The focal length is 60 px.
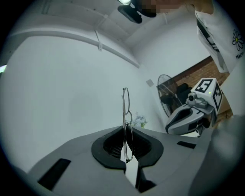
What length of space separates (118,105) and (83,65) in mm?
480

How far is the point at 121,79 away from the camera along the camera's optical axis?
2.446 feet

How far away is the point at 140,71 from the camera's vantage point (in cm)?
160.5

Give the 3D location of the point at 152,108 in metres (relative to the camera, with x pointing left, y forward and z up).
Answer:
(-0.575, 1.044, -0.211)

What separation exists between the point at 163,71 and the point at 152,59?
1.553 feet

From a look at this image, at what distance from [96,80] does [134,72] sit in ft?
3.117

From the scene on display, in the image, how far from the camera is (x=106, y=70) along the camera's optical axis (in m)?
0.624

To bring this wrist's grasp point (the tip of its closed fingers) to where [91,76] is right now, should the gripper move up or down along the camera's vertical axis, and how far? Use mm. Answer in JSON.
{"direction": "up", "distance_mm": 240}

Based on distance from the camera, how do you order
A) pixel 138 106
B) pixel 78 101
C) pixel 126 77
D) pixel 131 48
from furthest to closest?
pixel 131 48 > pixel 126 77 > pixel 138 106 > pixel 78 101

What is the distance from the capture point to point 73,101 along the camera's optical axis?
272mm

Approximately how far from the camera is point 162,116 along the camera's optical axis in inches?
50.12

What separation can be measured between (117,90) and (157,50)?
67.06 inches

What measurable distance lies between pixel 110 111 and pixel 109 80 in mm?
326

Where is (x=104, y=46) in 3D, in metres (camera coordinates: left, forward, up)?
(0.334, 0.790, 0.893)

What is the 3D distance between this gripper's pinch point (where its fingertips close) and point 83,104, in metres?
0.321

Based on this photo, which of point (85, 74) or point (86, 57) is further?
point (86, 57)

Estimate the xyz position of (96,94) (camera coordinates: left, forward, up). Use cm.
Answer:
(19.6, 40.8, 2.5)

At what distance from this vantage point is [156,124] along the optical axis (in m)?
0.892

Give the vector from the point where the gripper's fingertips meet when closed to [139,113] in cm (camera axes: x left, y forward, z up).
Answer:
(-19.1, 57.5, -14.2)

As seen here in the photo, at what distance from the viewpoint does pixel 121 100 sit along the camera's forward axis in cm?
56.6

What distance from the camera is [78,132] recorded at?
0.224m

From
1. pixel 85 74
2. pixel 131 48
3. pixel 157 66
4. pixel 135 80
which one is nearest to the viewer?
pixel 85 74

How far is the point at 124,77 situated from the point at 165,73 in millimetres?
1132

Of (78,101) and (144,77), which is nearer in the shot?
(78,101)

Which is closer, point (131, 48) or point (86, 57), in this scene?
point (86, 57)

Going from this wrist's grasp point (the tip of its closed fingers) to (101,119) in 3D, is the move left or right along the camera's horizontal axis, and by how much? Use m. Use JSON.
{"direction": "left", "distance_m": 0.149}

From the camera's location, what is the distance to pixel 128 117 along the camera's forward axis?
0.521 m
